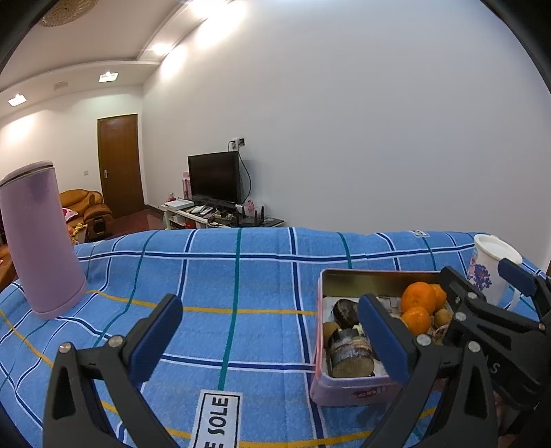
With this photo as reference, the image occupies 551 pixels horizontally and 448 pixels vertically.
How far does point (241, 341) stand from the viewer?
200 mm

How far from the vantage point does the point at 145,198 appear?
3.849 meters

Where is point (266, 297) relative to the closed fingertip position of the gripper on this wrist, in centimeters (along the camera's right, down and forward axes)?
(-0.4, 4.3, 13.0)

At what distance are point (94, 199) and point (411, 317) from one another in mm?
3970

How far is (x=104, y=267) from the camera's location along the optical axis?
0.285 m

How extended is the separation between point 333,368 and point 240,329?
0.113 metres

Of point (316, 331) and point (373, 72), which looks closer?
point (316, 331)

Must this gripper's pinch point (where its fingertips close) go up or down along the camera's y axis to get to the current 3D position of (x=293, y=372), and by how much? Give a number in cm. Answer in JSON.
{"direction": "down", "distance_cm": 9.1}

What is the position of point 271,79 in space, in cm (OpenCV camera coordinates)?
(1.2, -120.2, 129.2)

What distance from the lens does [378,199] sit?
1.108 m

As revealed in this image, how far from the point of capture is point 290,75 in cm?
118.8

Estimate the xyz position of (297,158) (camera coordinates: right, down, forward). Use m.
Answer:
(0.191, -0.536, 1.390)

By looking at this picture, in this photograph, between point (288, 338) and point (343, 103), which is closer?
point (288, 338)

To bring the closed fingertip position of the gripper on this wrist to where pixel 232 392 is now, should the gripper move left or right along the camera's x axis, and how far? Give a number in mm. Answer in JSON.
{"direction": "left", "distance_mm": 31}

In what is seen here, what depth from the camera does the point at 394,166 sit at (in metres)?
0.984

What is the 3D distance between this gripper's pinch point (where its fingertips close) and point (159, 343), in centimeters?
7.5

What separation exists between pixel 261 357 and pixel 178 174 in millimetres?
2865

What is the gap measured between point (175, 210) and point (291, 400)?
2.175m

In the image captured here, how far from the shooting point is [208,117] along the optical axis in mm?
1885

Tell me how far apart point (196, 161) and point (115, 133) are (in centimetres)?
283.3

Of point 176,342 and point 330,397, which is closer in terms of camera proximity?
point 330,397

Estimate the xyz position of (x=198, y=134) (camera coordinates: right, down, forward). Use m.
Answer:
(-0.792, -1.125, 2.066)

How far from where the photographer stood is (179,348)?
0.185 meters

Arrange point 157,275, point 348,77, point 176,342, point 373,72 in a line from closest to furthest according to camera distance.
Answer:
point 176,342 → point 157,275 → point 373,72 → point 348,77

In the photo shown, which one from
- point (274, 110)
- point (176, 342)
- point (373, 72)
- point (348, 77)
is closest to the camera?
point (176, 342)

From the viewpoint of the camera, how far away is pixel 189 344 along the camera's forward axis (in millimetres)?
192

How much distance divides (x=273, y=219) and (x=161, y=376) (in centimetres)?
154.7
